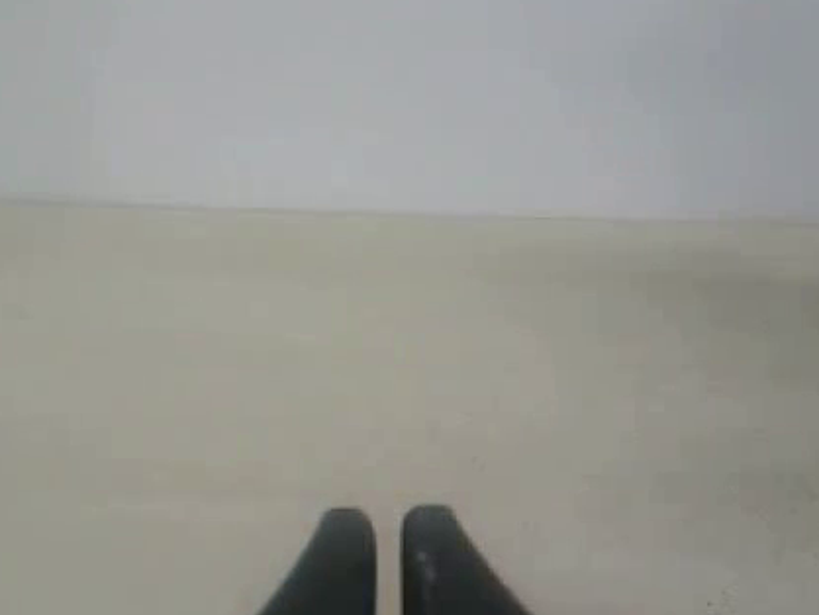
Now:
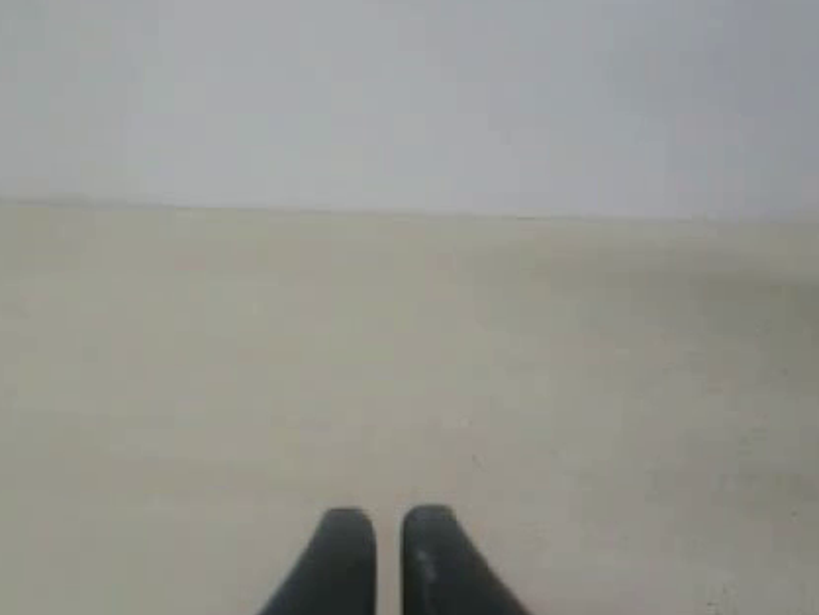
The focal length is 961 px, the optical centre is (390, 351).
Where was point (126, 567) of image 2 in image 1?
[125, 568]
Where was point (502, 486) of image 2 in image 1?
[502, 487]
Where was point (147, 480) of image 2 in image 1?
[147, 482]
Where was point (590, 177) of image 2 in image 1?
[590, 178]
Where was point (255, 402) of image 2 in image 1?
[255, 404]
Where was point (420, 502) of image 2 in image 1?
[420, 502]
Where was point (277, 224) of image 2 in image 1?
[277, 226]
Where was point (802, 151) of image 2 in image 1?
[802, 153]
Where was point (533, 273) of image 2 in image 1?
[533, 274]
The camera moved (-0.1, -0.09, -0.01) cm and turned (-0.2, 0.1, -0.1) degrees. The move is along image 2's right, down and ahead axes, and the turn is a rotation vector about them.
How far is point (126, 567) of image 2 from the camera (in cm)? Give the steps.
Same point in image 1: (125, 568)
Lens distortion: small
With the camera's turn undone = (125, 568) rotated by (0.2, -0.1, 0.1) degrees = (123, 564)
Shift in x = 123 − 126 = -3 px, too small to triangulate
Depth by eye ≈ 36.5 cm
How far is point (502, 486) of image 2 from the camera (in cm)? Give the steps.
Same point in image 1: (502, 487)
Lens distortion: small
With the camera's turn undone = (502, 487) rotated by (0.2, -0.1, 0.1) degrees = (500, 484)
Shift in x = 500 − 502 = -2 px, too small to triangulate
Depth by eye ≈ 41.0 cm
